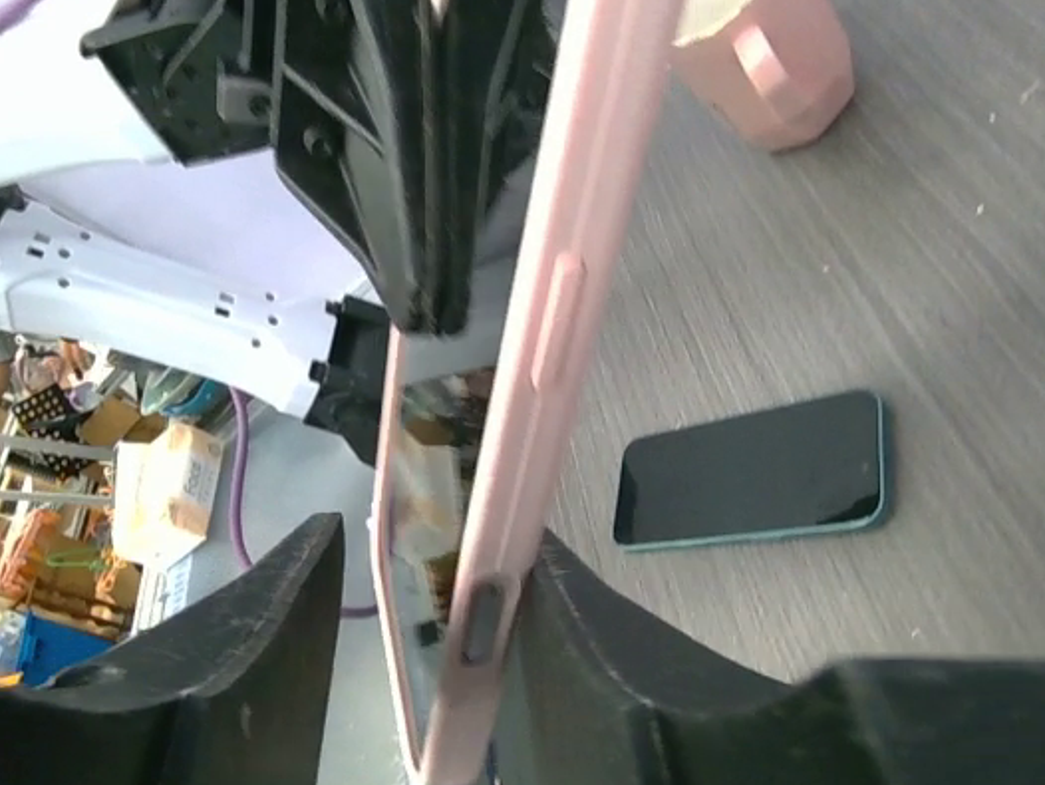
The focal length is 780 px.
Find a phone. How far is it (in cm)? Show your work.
Location: (791, 470)
Opposite edges: (618, 489), (885, 457)
Size in the image = √((885 - 618)² + (489 - 457)²) = 269 px
Physical size ≈ 14.3 cm
Distance from the camera = focal length × physical size / size in the image = 780 × 14.3 / 269 = 41.5 cm
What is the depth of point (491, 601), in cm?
12.0
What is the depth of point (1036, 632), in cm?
28.6
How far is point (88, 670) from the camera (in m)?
0.08
